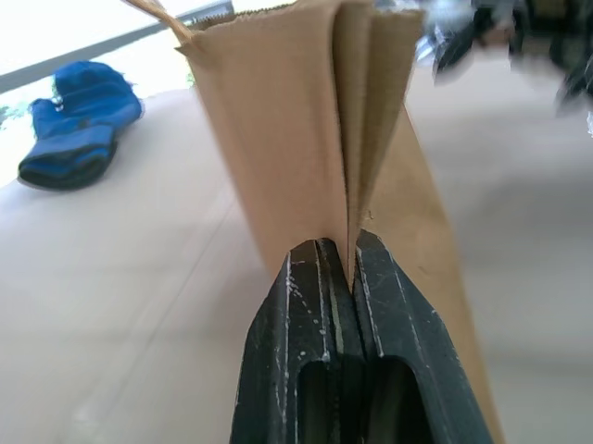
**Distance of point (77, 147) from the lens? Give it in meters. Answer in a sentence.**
Point (77, 147) appears at a camera distance of 0.448 m.

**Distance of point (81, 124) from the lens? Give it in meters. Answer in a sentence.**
Point (81, 124) appears at a camera distance of 0.499 m.

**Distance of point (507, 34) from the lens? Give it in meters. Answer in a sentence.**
Point (507, 34) appears at a camera distance of 0.252 m.

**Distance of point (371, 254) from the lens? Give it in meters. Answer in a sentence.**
Point (371, 254) appears at a camera distance of 0.071 m.

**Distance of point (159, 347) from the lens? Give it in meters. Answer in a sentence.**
Point (159, 347) appears at a camera distance of 0.227 m.

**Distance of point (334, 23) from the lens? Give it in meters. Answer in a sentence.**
Point (334, 23) appears at a camera distance of 0.062 m.

